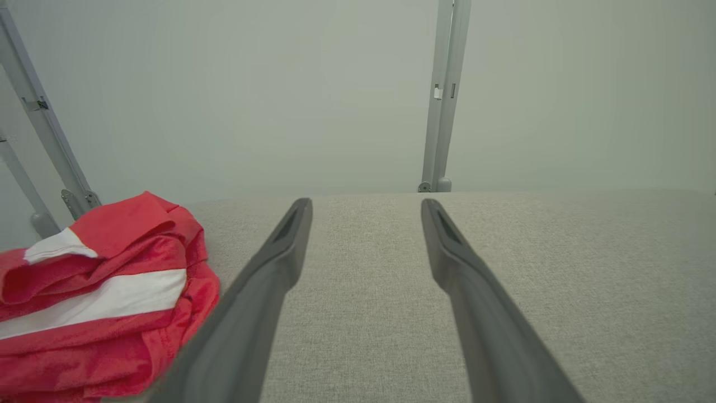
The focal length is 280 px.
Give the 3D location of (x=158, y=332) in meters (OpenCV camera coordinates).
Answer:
(-0.167, 0.117, 0.220)

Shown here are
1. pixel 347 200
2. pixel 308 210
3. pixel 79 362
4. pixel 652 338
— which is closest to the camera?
pixel 308 210

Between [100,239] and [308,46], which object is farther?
[308,46]

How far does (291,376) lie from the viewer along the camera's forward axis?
0.691ft

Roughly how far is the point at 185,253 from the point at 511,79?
0.754 m

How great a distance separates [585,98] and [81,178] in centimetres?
139.7

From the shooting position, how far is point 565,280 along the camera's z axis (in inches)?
11.14

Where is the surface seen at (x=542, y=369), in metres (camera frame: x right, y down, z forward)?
(0.036, 0.034, 0.051)

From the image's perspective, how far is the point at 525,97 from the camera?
0.681 meters

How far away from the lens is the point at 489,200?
0.445 metres

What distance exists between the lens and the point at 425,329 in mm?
241

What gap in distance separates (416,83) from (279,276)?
2.184 ft

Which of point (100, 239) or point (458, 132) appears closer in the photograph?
point (100, 239)

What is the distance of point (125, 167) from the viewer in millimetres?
745

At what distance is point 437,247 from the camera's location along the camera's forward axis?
8.7 centimetres

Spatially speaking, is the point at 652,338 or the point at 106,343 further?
the point at 652,338

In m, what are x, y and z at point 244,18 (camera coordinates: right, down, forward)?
(-0.248, -0.378, 0.585)

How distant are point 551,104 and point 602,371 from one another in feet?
2.221

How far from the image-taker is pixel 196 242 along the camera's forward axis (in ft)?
1.047

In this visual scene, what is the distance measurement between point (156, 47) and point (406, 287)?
2.436ft

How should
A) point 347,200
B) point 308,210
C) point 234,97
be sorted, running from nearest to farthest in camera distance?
point 308,210
point 347,200
point 234,97

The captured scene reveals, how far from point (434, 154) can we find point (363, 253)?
0.499 metres

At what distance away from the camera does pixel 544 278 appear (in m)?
0.286
